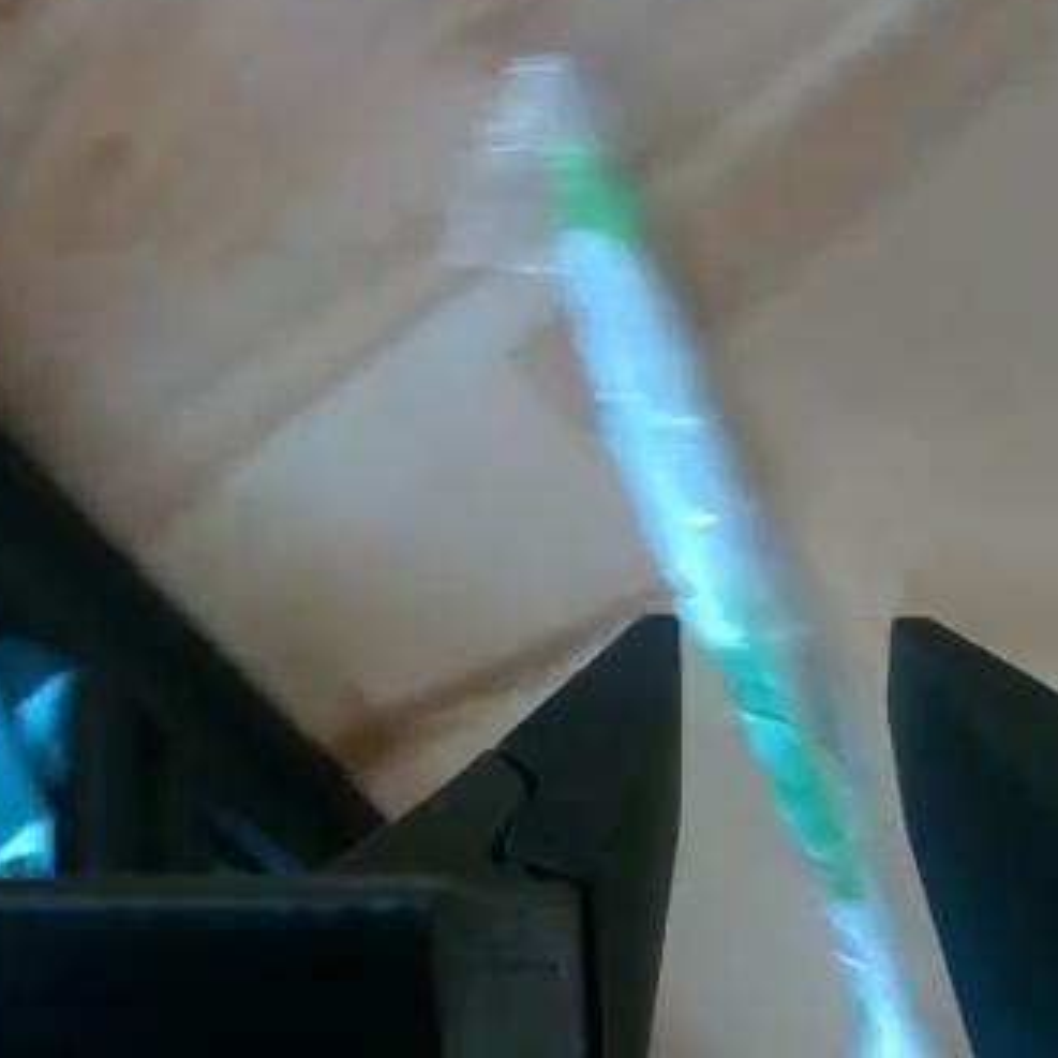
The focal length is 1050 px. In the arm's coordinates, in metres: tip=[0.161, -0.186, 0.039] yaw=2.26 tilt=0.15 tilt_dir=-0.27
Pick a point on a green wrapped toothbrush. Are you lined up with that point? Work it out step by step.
Green wrapped toothbrush: pixel (689, 512)
Spot straight below the gripper: (790, 491)
Error right in the image ≈ -0.014 m
Error up in the image ≈ -0.005 m
Image right, in the arm's axes = (cos(yaw), sin(yaw)) = (cos(2.26), sin(2.26)) = (-0.636, 0.772)
Image up, in the arm's axes = (-sin(yaw), cos(yaw)) = (-0.772, -0.636)
Move = error right * image right + error up * image up = -0.014 * (-0.636, 0.772) + (-0.005) * (-0.772, -0.636) = (0.013, -0.008) m
New position = tip + move = (0.161, -0.186) + (0.013, -0.008) = (0.174, -0.194) m
Distance to move = sqrt(0.013^2 + (-0.008)^2) = 0.015 m
Lined up (within 0.02 m)? 0.015 < 0.02, so yes
